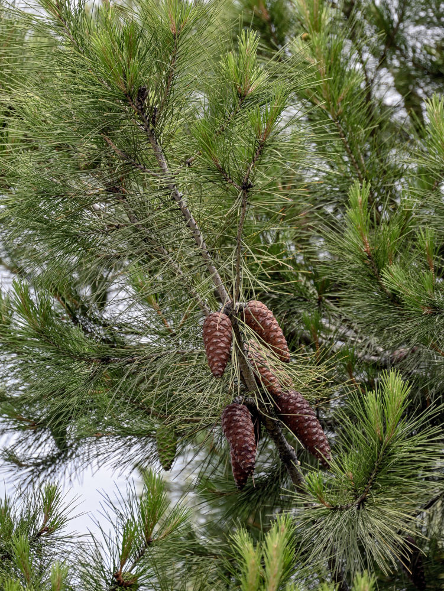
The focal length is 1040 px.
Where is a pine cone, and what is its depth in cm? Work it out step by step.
Pixel: (240, 441)
Endpoints: (235, 402), (244, 484)
Size in the image = sqrt((244 - 235)^2 + (484 - 402)^2) = 82 px
Real size ≈ 8.8 cm
Distance = focal length * real size / size in the image = 1040 * 8.8 / 82 = 111.6 cm
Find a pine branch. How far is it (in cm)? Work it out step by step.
Pixel: (181, 203)
Endpoints: (127, 94), (227, 300)
Size in the image = sqrt((227 - 127)^2 + (300 - 94)^2) = 229 px
Real size ≈ 26.0 cm
Distance = focal length * real size / size in the image = 1040 * 26.0 / 229 = 118.1 cm
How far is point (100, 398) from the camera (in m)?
1.446
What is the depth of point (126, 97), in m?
1.130
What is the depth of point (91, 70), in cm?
113.5
